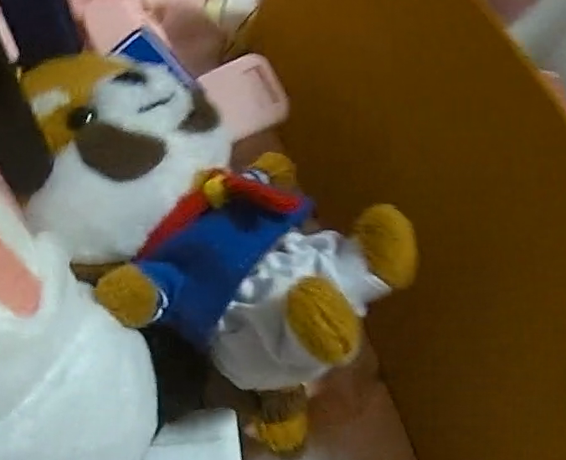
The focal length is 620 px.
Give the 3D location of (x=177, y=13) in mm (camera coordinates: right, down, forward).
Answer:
(-43, -98, 266)

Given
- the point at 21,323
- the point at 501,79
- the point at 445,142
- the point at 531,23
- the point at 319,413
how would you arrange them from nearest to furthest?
the point at 21,323, the point at 501,79, the point at 445,142, the point at 319,413, the point at 531,23

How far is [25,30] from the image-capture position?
0.493ft

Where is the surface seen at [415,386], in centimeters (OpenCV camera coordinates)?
(4.4, 4.9, 19.6)

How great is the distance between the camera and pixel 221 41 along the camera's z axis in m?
0.271

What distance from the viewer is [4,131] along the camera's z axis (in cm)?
12.0

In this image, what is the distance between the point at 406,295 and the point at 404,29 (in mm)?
83

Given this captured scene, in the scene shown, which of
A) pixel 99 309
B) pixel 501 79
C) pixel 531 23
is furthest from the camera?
pixel 531 23

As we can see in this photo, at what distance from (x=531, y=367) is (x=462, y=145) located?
62 millimetres

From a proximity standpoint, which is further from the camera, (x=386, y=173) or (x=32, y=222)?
(x=386, y=173)

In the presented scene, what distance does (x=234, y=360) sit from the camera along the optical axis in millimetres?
141

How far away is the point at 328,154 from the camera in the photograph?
228 millimetres

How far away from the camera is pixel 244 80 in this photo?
0.678ft

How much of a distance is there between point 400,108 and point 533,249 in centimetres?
6.2

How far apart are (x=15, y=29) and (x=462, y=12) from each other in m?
0.118

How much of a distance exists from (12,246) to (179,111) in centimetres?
5.9

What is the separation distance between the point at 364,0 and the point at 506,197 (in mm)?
82

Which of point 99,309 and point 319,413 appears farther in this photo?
point 319,413

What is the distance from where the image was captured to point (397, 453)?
0.195 meters

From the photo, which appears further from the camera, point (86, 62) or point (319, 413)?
point (319, 413)

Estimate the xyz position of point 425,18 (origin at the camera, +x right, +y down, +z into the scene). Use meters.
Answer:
(0.042, -0.062, 0.173)

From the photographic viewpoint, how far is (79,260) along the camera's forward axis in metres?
0.137

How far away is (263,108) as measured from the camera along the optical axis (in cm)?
20.4
